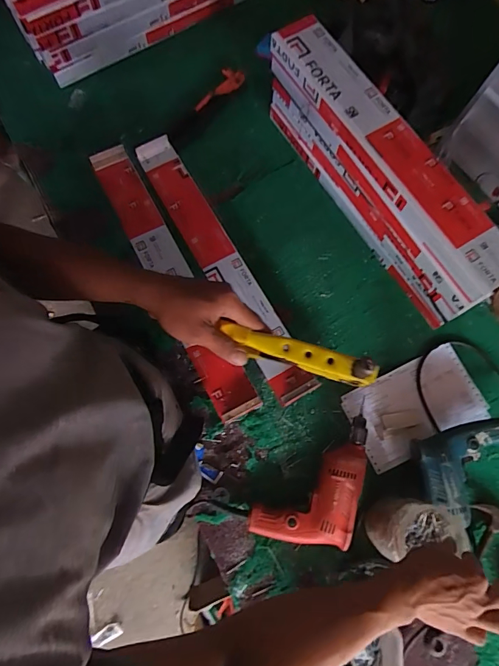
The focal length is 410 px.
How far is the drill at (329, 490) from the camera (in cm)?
68.2
